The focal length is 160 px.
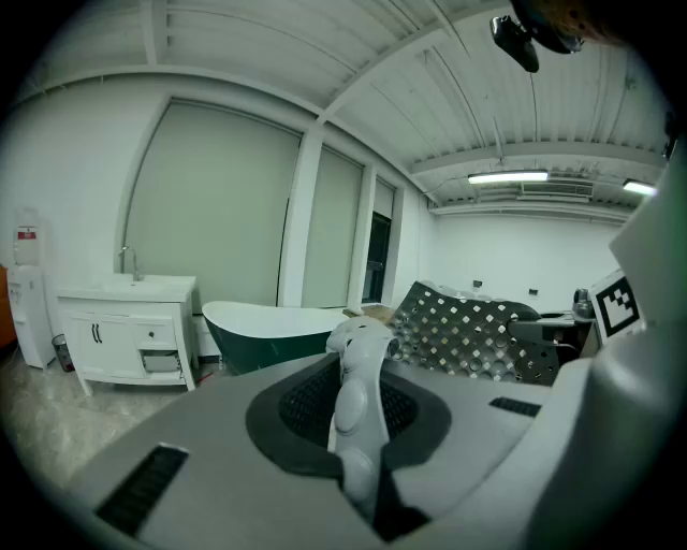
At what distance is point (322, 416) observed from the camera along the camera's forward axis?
81mm

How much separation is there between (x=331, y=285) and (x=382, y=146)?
6.907 ft

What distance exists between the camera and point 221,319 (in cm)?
100.3

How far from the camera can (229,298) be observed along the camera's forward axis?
1384 millimetres

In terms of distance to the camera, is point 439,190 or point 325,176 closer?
point 325,176

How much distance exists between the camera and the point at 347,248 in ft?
7.243

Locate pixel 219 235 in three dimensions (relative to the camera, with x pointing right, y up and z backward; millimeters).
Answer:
(-1134, 360, -1259)

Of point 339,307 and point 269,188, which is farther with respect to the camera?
point 339,307

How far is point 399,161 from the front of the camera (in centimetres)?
216.2

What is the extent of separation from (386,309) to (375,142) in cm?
228.3

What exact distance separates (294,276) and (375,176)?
1818mm

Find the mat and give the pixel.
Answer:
[473,337]

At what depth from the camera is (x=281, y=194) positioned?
1558mm

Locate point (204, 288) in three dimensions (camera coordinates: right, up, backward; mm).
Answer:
(-1279, -125, -1229)

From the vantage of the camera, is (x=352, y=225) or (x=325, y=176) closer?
(x=325, y=176)

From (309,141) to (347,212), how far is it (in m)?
0.996

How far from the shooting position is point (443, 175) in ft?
7.763

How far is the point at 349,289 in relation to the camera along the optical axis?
7.591 feet
